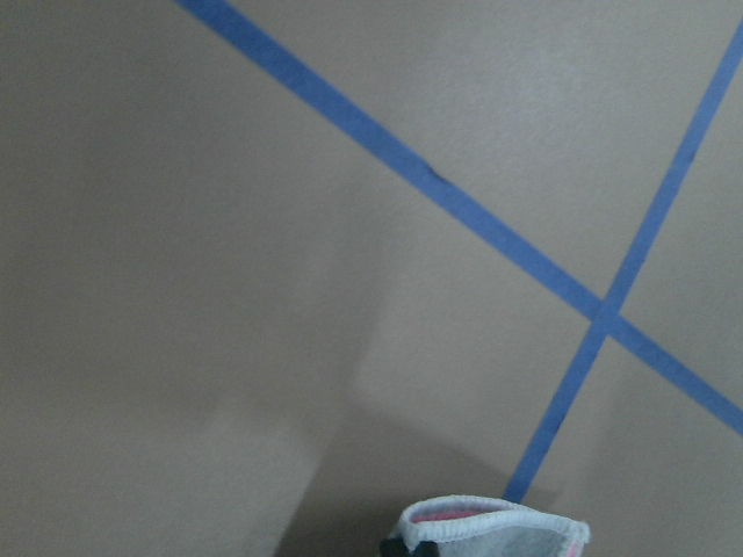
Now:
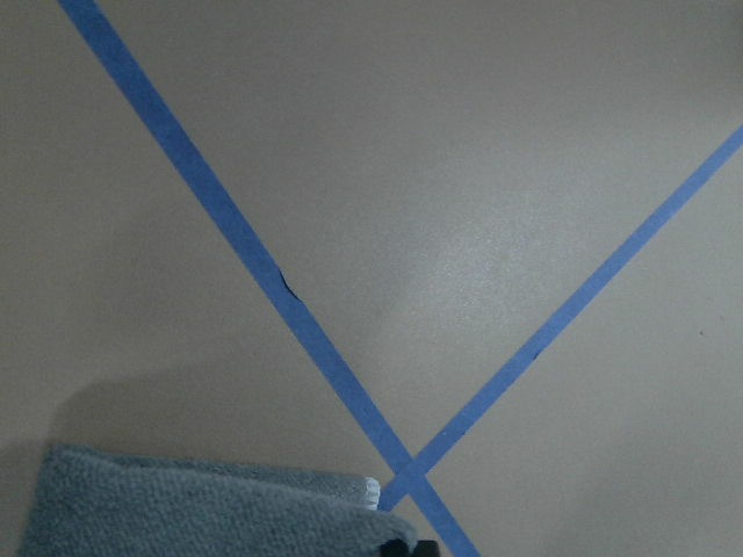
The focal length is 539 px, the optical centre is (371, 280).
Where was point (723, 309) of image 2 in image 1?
out of view
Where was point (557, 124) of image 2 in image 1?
out of view
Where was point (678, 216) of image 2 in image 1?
out of view
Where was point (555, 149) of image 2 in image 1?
out of view
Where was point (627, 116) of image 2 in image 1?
out of view
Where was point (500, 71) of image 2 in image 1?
out of view
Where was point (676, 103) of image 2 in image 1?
out of view
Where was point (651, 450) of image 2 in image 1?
out of view
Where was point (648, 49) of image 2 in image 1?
out of view
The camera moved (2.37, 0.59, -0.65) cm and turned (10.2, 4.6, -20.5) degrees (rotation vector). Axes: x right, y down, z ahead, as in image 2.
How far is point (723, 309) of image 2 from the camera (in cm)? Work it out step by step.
Match in image 1: out of view, so can't triangulate
Depth by eye: about 32.0 cm
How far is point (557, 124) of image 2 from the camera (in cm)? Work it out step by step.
Match in image 1: out of view, so can't triangulate
Depth by eye: about 26.8 cm
